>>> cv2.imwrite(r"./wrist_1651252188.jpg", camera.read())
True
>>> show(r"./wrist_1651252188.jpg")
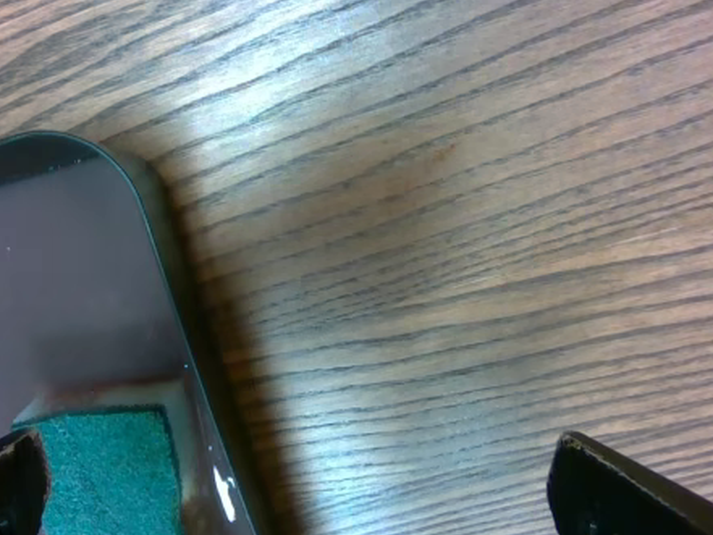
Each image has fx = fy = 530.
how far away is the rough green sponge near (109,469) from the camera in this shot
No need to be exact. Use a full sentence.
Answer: The depth of the rough green sponge near (109,469) is 16 centimetres.
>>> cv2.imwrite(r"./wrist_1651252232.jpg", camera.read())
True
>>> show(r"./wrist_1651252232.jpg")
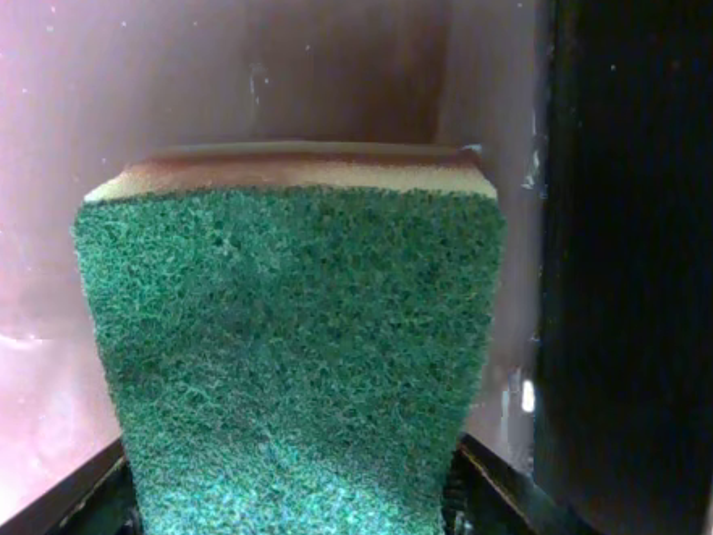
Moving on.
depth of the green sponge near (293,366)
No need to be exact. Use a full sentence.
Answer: The green sponge near (293,366) is at a depth of 7 centimetres.
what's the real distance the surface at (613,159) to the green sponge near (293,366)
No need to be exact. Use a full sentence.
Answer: Taking depth into account, the surface at (613,159) and the green sponge near (293,366) are 5 centimetres apart.
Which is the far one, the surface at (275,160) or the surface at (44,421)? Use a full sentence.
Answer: Seen from the camera, of the surface at (275,160) and the surface at (44,421) the further one is the surface at (44,421).
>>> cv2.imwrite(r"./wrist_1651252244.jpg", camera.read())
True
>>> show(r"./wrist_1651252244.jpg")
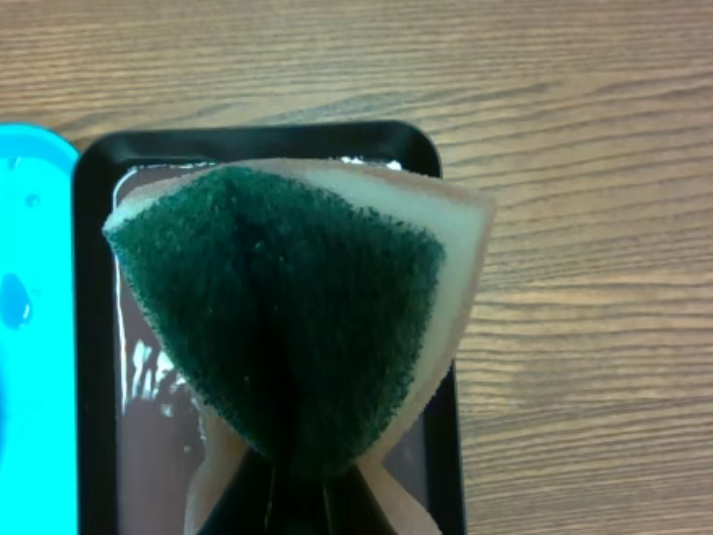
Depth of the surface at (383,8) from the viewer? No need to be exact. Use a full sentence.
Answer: The surface at (383,8) is at a depth of 32 centimetres.
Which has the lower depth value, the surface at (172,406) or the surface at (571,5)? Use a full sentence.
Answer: Comparing the surface at (172,406) and the surface at (571,5), the smaller distance from the camera belongs to the surface at (172,406).
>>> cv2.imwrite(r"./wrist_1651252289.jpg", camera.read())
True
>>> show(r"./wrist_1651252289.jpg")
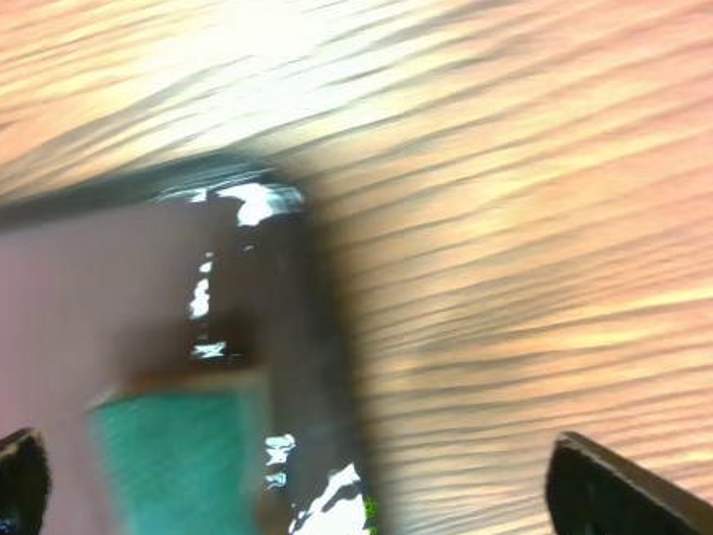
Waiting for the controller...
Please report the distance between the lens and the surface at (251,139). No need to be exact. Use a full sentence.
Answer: By my estimate, the surface at (251,139) is 18 centimetres from the camera.
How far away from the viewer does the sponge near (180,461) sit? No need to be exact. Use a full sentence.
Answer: In this image, the depth of the sponge near (180,461) is roughly 17 centimetres.
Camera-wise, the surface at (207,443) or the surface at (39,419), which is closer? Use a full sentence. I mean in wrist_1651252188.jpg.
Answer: Between the surface at (207,443) and the surface at (39,419), the one more in the foreground is the surface at (39,419).
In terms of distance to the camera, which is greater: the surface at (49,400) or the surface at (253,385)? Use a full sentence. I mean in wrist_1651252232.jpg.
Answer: Between the surface at (49,400) and the surface at (253,385), the object deeper in the scene is the surface at (49,400).
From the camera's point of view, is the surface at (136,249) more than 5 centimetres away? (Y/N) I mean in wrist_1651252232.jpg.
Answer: Y
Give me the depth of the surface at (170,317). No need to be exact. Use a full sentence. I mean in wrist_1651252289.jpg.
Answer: The surface at (170,317) lies at roughly 19 centimetres from the camera.
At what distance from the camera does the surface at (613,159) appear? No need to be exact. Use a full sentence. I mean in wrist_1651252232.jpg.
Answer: The surface at (613,159) sits 7 centimetres from the camera.
